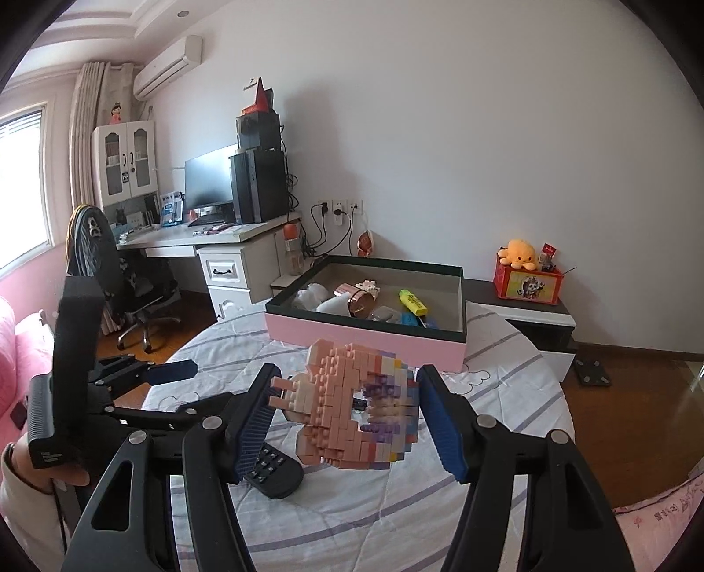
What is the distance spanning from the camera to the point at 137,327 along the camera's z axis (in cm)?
173.9

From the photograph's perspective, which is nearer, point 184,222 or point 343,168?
point 343,168

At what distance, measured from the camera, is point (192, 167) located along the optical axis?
4.755 feet

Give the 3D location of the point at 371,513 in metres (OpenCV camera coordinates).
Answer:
(0.020, 0.171, 0.169)

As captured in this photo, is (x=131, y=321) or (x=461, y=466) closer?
(x=461, y=466)

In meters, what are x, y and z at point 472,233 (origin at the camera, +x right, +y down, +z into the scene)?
(0.642, -0.347, 1.256)

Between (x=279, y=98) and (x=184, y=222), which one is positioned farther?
(x=184, y=222)

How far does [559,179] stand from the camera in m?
0.947

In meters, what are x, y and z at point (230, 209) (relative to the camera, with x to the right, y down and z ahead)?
(-0.748, -0.591, 1.562)

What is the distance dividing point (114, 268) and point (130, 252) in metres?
0.340

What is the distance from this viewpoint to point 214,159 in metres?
1.375

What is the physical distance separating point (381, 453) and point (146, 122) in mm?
2789

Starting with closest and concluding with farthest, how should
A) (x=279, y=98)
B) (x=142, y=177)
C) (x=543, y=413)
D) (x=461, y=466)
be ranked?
(x=461, y=466), (x=543, y=413), (x=279, y=98), (x=142, y=177)

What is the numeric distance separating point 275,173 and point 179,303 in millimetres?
1600

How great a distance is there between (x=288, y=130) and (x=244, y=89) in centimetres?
37.8

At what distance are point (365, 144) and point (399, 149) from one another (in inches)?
7.02

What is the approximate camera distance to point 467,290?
1.229 m

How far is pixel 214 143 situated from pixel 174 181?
1.932 ft

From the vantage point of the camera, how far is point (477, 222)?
1222 millimetres

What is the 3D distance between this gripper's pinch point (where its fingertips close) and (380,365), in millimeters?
32

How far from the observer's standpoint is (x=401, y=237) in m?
1.394

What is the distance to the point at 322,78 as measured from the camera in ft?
3.653

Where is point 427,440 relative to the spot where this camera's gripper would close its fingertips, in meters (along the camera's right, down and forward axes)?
(0.078, 0.099, 0.103)

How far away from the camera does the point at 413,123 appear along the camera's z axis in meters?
1.107

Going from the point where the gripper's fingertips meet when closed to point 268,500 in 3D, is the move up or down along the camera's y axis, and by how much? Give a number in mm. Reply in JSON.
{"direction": "down", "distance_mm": 134}

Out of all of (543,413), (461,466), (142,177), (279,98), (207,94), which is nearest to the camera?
(461,466)

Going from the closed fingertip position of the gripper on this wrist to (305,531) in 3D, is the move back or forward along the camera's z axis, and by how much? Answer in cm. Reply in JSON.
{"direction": "forward", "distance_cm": 2.6}
